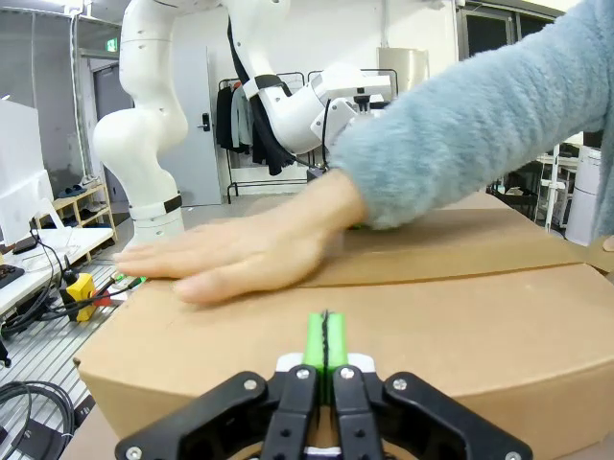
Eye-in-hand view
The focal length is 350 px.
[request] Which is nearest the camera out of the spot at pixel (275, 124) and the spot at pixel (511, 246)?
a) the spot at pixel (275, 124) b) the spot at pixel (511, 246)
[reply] b) the spot at pixel (511, 246)
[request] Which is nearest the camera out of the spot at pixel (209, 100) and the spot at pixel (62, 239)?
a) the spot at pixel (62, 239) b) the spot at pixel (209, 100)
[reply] a) the spot at pixel (62, 239)
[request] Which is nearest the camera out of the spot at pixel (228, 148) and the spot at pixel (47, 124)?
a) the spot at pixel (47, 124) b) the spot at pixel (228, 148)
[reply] a) the spot at pixel (47, 124)
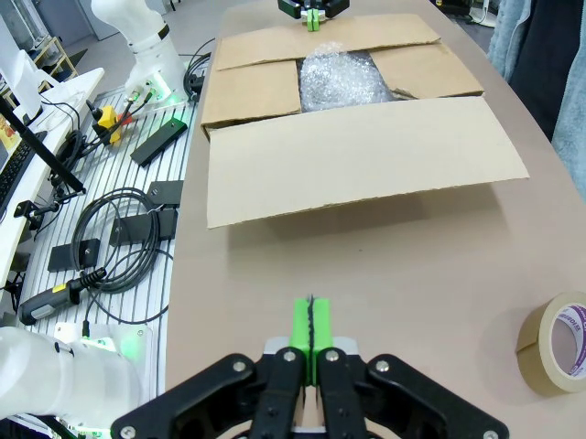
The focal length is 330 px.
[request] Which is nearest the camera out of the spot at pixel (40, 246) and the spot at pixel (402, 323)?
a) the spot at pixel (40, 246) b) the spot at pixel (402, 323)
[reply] b) the spot at pixel (402, 323)
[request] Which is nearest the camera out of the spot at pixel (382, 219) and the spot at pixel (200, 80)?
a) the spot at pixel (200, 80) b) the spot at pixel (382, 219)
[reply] b) the spot at pixel (382, 219)
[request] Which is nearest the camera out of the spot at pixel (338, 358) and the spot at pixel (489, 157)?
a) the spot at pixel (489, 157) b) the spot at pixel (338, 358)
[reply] b) the spot at pixel (338, 358)
